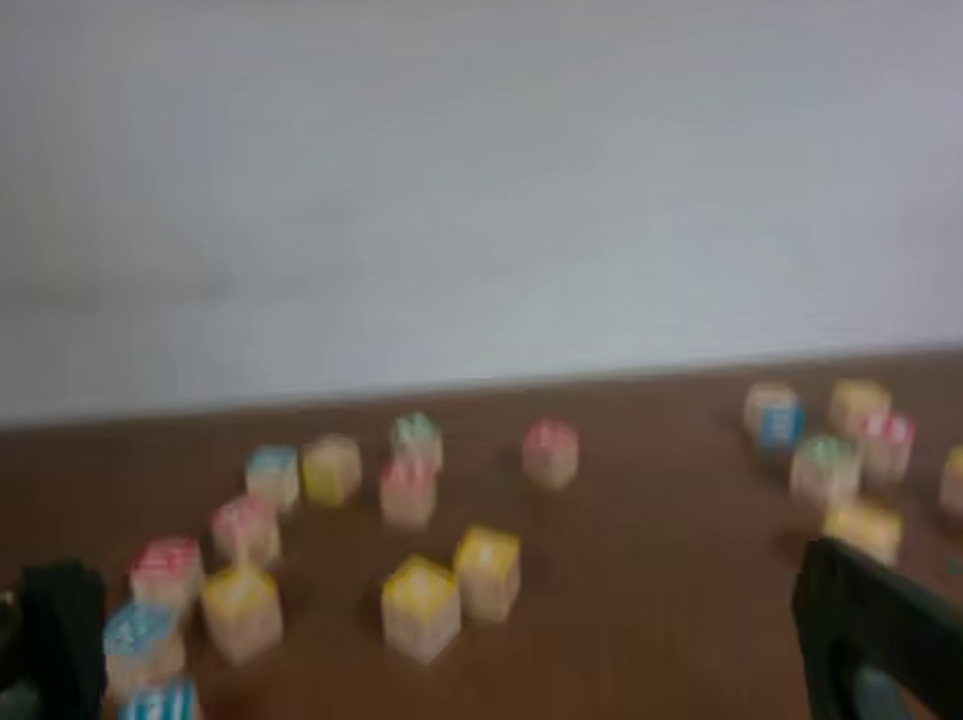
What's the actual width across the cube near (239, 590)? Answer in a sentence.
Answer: A gripper closing on the cube near (239, 590) needs an opening of about 41 millimetres.
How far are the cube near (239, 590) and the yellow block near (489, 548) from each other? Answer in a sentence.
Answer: The vector from the cube near (239, 590) to the yellow block near (489, 548) has a length of 139 millimetres.
